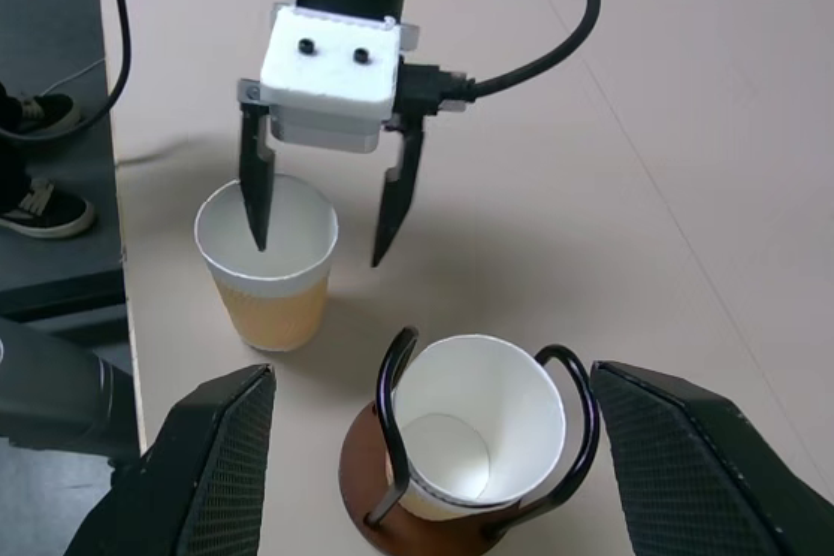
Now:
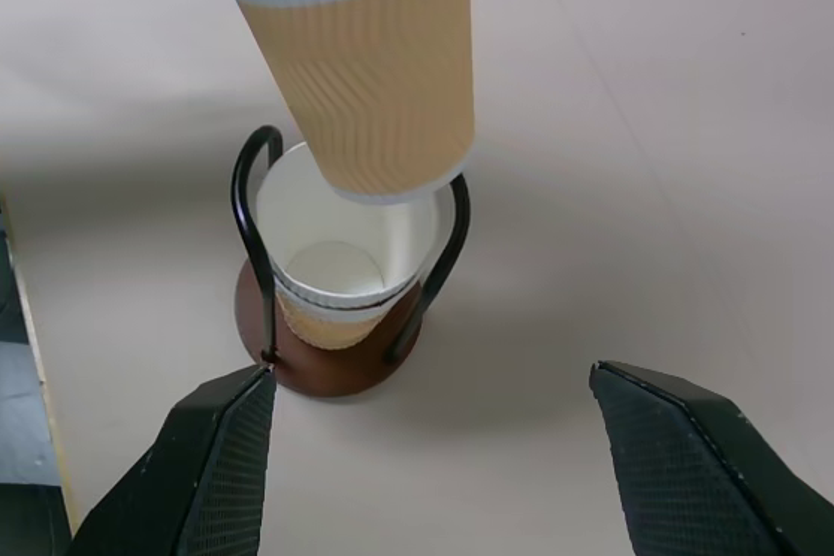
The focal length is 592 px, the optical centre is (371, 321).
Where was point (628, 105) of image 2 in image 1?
[721, 287]
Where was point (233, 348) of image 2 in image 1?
[335, 507]
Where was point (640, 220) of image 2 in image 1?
[736, 404]
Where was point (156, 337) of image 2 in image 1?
hidden
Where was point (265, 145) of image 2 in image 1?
[405, 345]
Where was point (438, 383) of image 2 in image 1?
out of view
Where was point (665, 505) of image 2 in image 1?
on the gripper
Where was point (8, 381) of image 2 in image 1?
[70, 471]
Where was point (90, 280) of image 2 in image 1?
hidden
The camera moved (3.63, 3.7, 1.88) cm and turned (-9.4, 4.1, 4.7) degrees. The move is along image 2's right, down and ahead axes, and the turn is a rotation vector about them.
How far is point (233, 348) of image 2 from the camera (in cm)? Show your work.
Same point in image 1: (335, 507)
Lens distortion: small
With the camera's turn undone = (335, 507) rotated by (9.4, -4.1, -4.7) degrees = (305, 409)
Parallax in x = 305 − 233 = 72 px
Pixels from centre = 305 − 371 = -66 px
Depth = (focal length × move right − pixels from centre × move ahead) ÷ parallax = (592 × 3.63 − (-66) × 1.88) ÷ 72 = (2148.96 − (-124.08)) ÷ 72 = 2273.04 ÷ 72 = 31.6 cm
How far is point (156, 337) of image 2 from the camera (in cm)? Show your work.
Same point in image 1: hidden, so can't triangulate
Depth ≈ 31.7 cm
